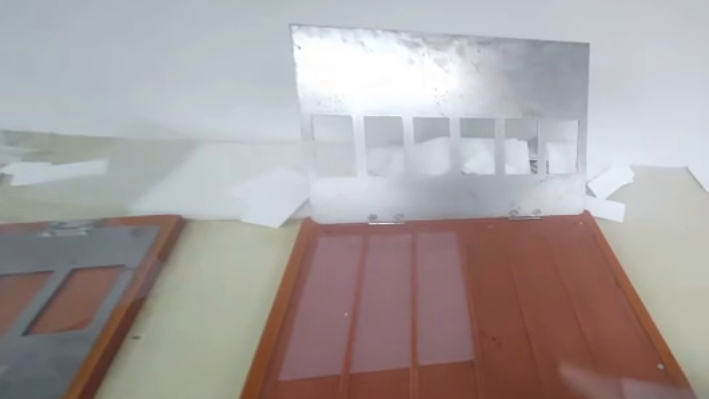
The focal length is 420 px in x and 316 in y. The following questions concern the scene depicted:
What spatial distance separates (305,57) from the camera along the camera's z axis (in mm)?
432

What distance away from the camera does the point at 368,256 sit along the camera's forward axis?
1.384 ft

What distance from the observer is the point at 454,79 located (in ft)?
1.358

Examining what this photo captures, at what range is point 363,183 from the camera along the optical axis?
45.1 cm

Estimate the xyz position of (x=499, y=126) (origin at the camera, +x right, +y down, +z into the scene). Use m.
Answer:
(0.142, -0.102, 0.414)

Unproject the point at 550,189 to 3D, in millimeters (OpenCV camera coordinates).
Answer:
(203, -15, 419)

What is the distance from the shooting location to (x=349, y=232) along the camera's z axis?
0.454m

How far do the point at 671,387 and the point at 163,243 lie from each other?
0.463m

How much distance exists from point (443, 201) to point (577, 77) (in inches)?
8.86

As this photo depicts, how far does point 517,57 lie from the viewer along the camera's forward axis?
0.402 metres

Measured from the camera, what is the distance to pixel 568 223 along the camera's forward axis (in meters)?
0.416

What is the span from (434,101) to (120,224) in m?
0.332

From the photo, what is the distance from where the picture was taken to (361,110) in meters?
0.434

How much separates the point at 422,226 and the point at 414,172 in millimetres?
76

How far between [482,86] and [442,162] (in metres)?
0.110

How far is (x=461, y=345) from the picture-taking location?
317 millimetres

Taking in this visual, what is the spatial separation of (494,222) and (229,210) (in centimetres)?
26.6

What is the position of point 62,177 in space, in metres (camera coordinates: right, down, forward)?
(-0.295, -0.031, 0.616)
